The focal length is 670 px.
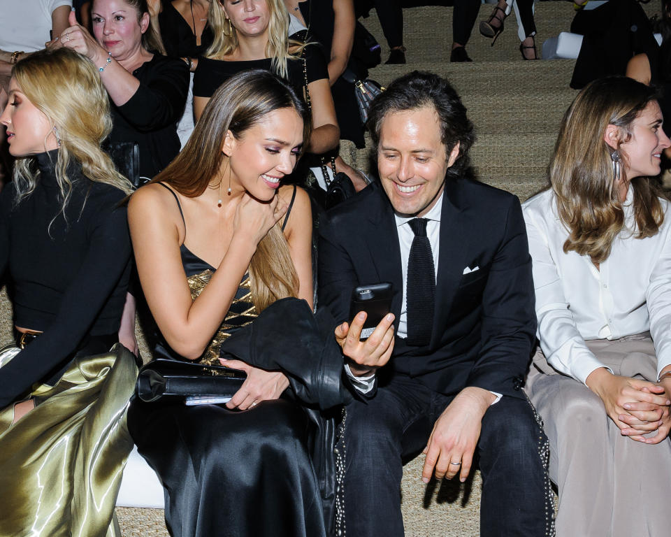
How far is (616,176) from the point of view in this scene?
81.9 inches

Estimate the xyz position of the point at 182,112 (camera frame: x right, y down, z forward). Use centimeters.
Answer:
(-61, -63, 271)

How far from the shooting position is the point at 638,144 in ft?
6.66

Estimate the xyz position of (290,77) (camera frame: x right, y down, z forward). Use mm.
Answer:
(-178, -756, 2662)

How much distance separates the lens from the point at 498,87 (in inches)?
151

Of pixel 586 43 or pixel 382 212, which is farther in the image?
pixel 586 43

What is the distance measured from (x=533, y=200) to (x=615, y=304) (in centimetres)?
41

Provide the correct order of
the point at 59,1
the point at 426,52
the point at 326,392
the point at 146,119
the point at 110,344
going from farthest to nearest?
1. the point at 426,52
2. the point at 59,1
3. the point at 146,119
4. the point at 110,344
5. the point at 326,392

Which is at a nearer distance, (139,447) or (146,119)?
(139,447)

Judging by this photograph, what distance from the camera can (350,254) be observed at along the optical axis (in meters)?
1.90

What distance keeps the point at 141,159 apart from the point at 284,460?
1.48 meters

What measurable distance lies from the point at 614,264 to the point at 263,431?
1.17 m

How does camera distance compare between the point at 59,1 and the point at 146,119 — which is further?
the point at 59,1

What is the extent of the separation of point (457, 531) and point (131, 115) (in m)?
1.79

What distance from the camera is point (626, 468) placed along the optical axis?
5.57ft

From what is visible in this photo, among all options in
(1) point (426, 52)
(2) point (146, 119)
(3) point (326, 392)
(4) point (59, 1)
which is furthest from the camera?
(1) point (426, 52)

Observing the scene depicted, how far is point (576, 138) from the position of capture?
2104 millimetres

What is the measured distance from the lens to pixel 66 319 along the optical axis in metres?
1.78

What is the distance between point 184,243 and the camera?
6.22 feet

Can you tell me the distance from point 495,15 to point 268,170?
353 cm

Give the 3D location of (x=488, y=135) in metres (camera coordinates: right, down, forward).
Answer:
(0.76, -0.66, 3.36)

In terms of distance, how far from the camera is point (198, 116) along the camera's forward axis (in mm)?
2740

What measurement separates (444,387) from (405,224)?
47 cm
